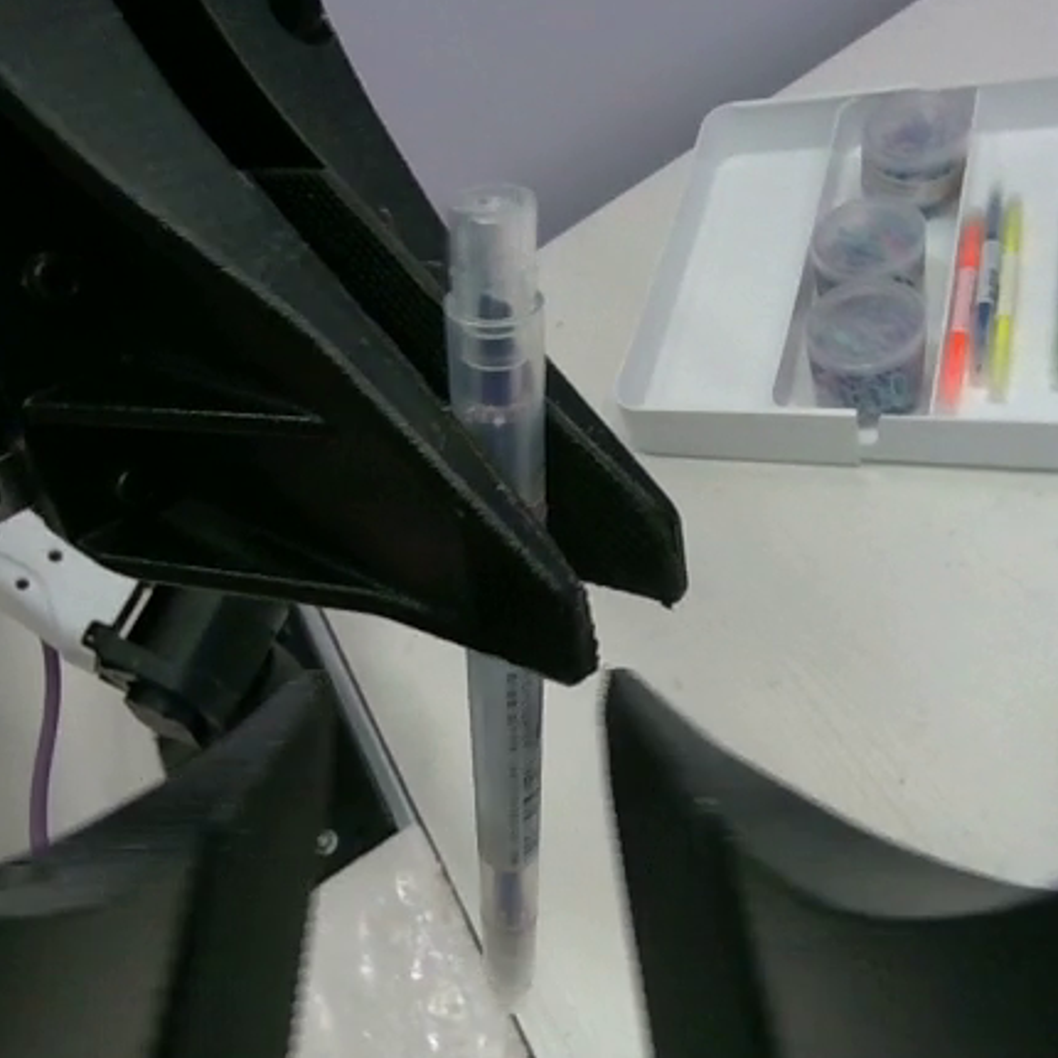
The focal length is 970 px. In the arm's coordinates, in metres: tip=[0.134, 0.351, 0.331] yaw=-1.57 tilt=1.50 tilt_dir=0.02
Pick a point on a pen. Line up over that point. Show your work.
Pen: pixel (493, 301)
Going straight down, the gripper lands at: (468, 672)
Error right in the picture ≈ 0.028 m
Error up in the picture ≈ 0.005 m
Picture right, in the arm's axes = (cos(yaw), sin(yaw)) = (cos(-1.57), sin(-1.57)) = (0.001, -1.000)
Picture up, in the arm's axes = (-sin(yaw), cos(yaw)) = (1.000, 0.001)
Move = error right · picture right + error up · picture up = 0.028 · (0.001, -1.000) + 0.005 · (1.000, 0.001) = (0.005, -0.028) m
Goal = tip + move = (0.134, 0.351) + (0.005, -0.028) = (0.139, 0.323) m
Length of the move = √(0.005² + (-0.028)²) = 0.028 m
Already lined up (within 0.02 m)? 0.028 ≥ 0.02, so no
